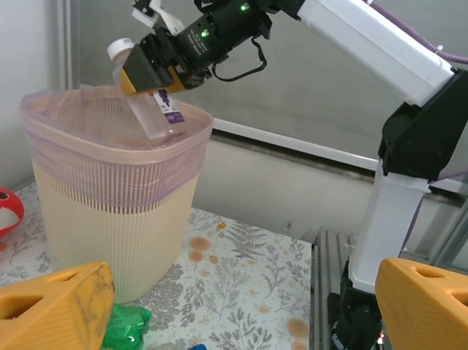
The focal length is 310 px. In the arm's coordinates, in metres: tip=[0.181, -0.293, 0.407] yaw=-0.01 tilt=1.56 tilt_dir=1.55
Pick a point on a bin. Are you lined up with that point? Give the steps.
Bin: pixel (114, 207)
Where the gripper would land if it went straight down: below the image
Offset right in the image ~ -0.140 m
Offset up in the image ~ 0.283 m
Image right, in the arm's axes = (cos(yaw), sin(yaw)) = (cos(-0.01), sin(-0.01)) = (1.000, -0.010)
Image up, in the arm's axes = (-sin(yaw), cos(yaw)) = (0.010, 1.000)
Move = offset right * image right + offset up * image up = -0.140 * (1.000, -0.010) + 0.283 * (0.010, 1.000) = (-0.137, 0.284) m
Goal = tip + move = (0.181, -0.293) + (-0.137, 0.284) = (0.044, -0.009) m
Distance to move = sqrt((-0.137)**2 + 0.284**2) = 0.315 m
Lined up (within 0.02 m)? 0.315 >= 0.02, so no
